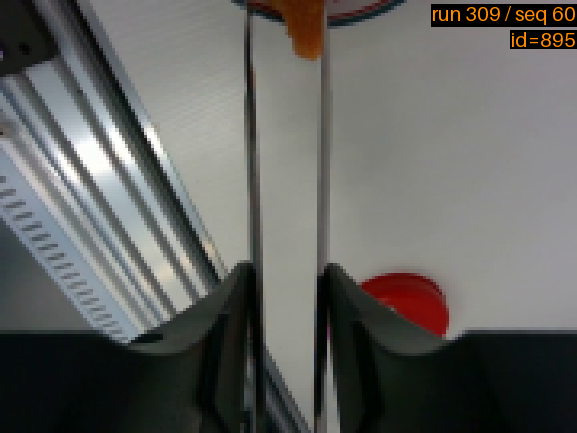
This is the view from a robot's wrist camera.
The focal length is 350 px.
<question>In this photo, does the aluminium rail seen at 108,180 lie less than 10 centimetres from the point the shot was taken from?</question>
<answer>no</answer>
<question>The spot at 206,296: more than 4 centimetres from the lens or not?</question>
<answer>yes</answer>
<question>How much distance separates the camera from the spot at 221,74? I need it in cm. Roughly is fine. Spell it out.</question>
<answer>twenty-four centimetres</answer>
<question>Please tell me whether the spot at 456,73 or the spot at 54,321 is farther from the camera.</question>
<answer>the spot at 54,321</answer>
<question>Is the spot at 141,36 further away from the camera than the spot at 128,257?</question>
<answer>no</answer>
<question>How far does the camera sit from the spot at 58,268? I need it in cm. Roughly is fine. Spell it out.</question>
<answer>thirty-one centimetres</answer>
